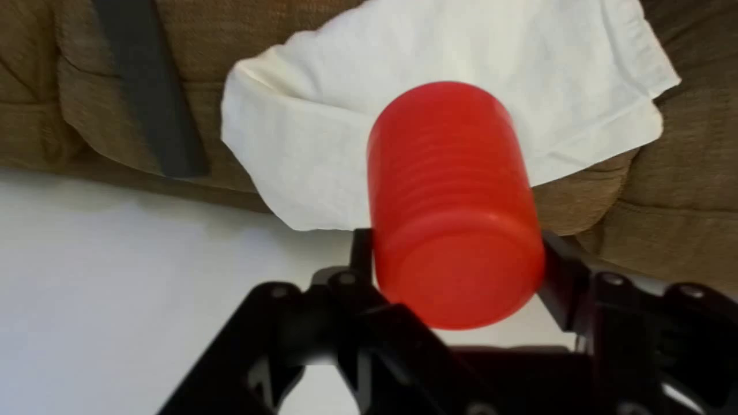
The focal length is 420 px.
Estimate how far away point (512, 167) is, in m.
0.15
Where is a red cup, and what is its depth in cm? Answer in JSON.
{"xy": [454, 221], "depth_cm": 13.0}
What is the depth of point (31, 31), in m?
0.37
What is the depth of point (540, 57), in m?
0.34
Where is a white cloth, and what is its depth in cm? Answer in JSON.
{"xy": [565, 56], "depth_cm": 33.0}
